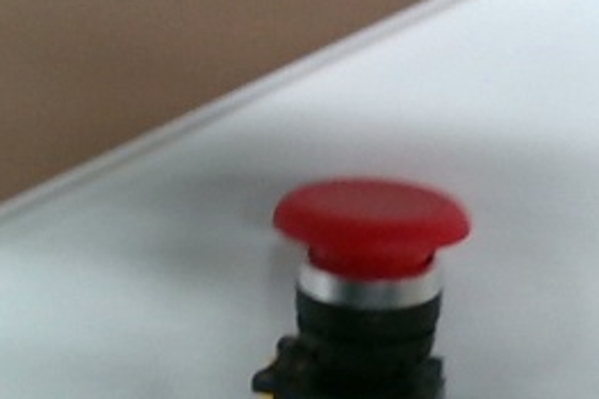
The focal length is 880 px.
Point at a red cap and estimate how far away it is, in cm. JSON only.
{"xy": [360, 226], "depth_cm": 17.7}
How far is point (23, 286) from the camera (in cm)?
21.8
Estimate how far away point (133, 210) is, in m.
0.210
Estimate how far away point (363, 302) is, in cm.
17.8
